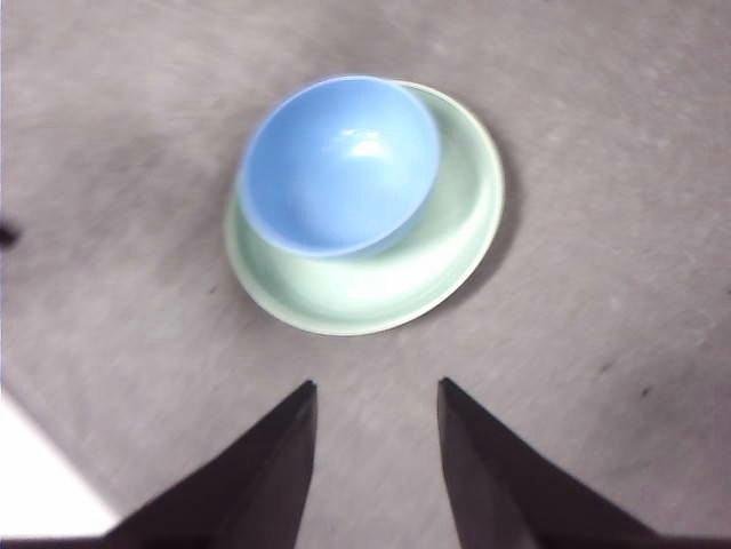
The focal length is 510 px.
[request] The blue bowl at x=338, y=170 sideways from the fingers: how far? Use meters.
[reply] 0.028 metres to the left
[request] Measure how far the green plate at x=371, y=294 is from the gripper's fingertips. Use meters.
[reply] 0.232 metres
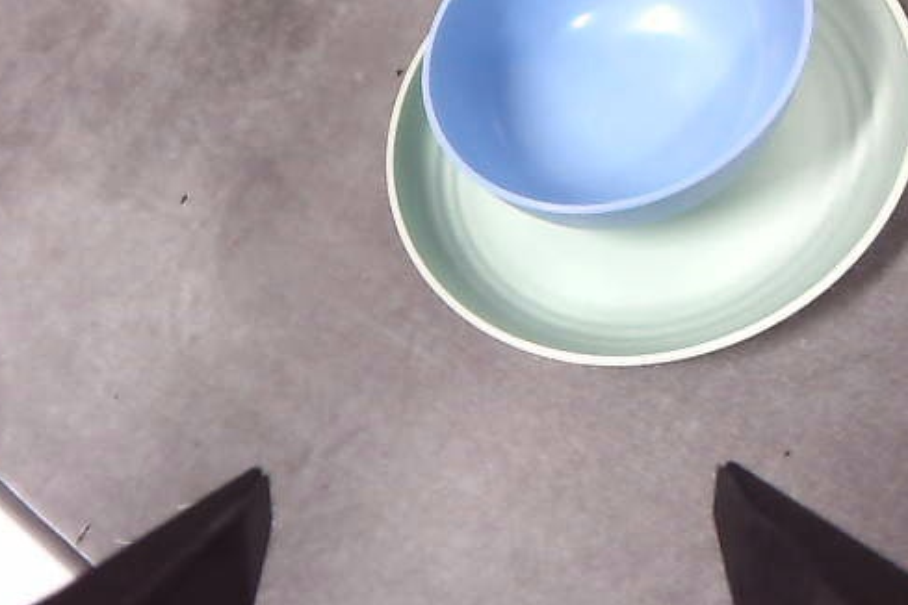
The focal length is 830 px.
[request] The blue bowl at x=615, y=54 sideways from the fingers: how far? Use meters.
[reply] 0.052 metres to the right
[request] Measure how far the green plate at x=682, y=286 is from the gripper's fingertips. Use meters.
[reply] 0.203 metres
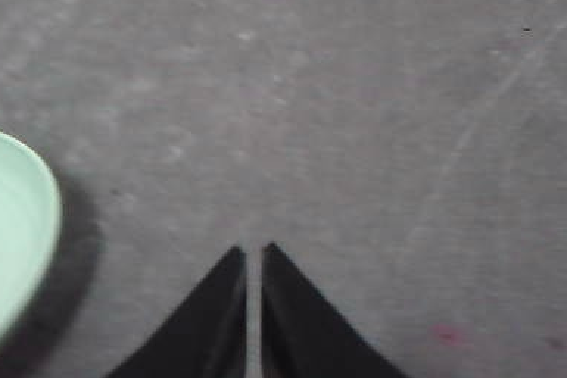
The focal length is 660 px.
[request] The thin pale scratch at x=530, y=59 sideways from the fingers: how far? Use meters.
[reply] 0.170 metres to the right
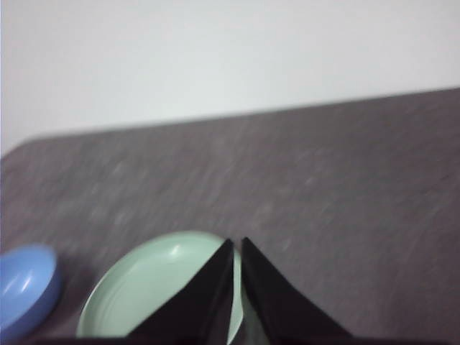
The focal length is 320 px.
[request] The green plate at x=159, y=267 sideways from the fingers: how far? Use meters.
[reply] 0.104 metres to the left
